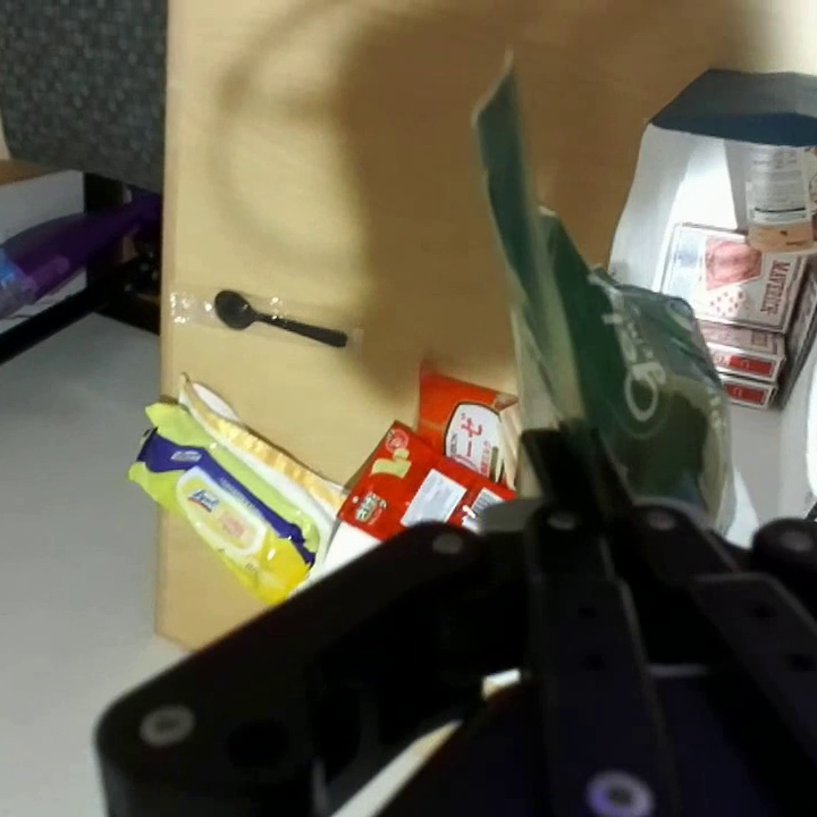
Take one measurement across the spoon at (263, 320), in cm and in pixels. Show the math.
True size ~ 12.8 cm
Edges: (213, 302), (338, 348)
Size in pixels = sqrt((338 - 213)**2 + (348 - 302)**2) = 133 px
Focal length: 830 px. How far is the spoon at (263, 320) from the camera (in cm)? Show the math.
Depth = focal length * true size / size in pixels = 830 * 12.8 / 133 = 79.9 cm
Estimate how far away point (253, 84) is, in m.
0.683
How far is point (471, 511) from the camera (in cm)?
72.2
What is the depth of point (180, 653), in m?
1.023
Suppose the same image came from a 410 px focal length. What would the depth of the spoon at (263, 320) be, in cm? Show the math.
Depth = focal length * true size / size in pixels = 410 * 12.8 / 133 = 39.5 cm
